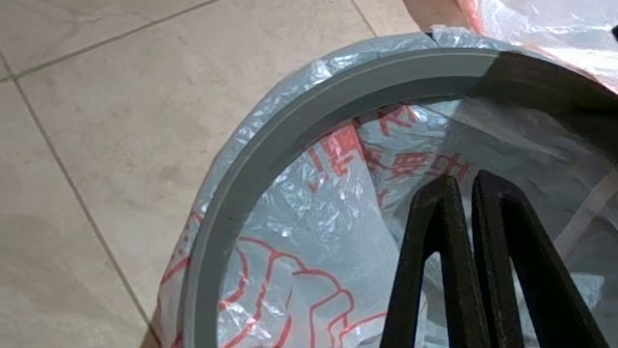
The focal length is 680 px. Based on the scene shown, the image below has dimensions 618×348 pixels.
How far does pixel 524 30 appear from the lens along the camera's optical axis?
60.1 centimetres

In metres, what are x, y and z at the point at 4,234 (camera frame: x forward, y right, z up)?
(0.597, -0.249, -0.052)

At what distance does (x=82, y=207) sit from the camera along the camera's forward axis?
608mm

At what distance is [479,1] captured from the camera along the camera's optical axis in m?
0.606

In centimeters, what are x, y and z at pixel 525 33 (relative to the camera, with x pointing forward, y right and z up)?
(60.0, 19.5, 12.7)

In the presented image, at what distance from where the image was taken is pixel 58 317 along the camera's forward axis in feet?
1.862

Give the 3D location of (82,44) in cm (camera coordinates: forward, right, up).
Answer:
(67.6, -20.7, 11.9)

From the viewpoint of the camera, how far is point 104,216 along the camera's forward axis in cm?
60.5

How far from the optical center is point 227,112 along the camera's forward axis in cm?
64.9

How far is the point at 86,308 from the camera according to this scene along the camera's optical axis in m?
0.571

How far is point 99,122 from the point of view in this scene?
0.643 metres

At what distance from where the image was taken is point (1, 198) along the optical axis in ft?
2.001

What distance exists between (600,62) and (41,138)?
1.632 ft
